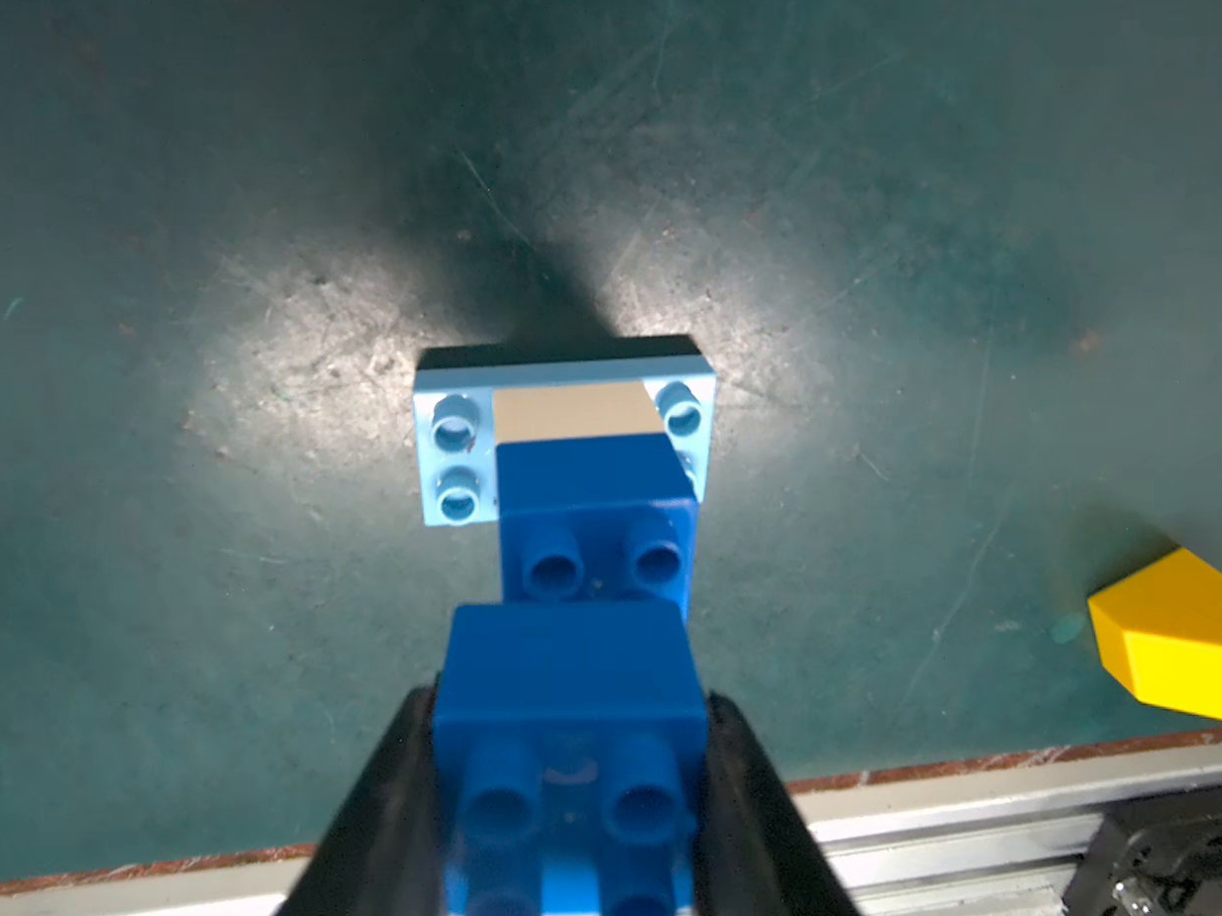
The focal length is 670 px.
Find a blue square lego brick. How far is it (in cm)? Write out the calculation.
Position in the image: (599, 510)
Opposite edges: (500, 530), (696, 524)
Size in the image = sqrt((696 - 500)**2 + (530 - 524)**2) = 196 px
Physical size ~ 2.9 cm
Distance from the camera = focal length * physical size / size in the image = 670 * 2.9 / 196 = 9.9 cm
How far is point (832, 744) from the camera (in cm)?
20.5
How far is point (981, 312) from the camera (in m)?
0.150
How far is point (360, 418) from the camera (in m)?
0.140
